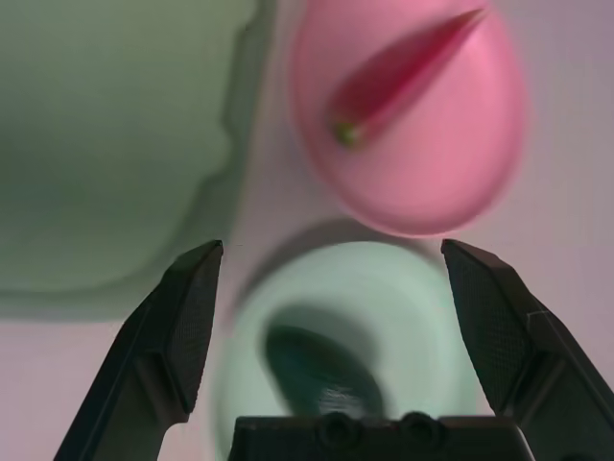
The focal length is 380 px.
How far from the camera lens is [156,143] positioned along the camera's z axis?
0.763 feet

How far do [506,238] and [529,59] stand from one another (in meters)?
0.152

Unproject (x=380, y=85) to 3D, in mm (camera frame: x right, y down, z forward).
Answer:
(56, -103, 267)

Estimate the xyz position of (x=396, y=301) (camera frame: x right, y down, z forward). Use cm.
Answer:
(7.0, 5.2, 28.0)

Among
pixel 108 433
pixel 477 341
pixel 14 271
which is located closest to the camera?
pixel 108 433

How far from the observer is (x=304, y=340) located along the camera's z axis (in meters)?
0.264

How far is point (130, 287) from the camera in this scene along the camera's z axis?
0.235m

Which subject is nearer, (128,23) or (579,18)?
(128,23)

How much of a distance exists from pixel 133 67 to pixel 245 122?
7.3cm

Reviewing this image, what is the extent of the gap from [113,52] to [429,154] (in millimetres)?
219

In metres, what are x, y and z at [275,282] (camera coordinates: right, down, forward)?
(-0.018, 0.035, 0.257)

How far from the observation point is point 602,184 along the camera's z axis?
346 millimetres

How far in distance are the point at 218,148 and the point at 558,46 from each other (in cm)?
30.5

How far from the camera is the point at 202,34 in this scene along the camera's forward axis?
0.236 metres

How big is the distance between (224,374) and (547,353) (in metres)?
0.212

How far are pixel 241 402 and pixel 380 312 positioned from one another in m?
0.116

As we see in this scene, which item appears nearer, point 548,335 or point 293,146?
point 548,335

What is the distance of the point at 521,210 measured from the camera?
1.053 ft

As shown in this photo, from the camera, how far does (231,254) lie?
0.251 meters

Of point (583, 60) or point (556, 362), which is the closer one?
point (556, 362)

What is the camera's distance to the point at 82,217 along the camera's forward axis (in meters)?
0.224

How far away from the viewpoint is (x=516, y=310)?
0.083 metres

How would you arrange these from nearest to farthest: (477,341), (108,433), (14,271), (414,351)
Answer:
(108,433) → (477,341) → (14,271) → (414,351)
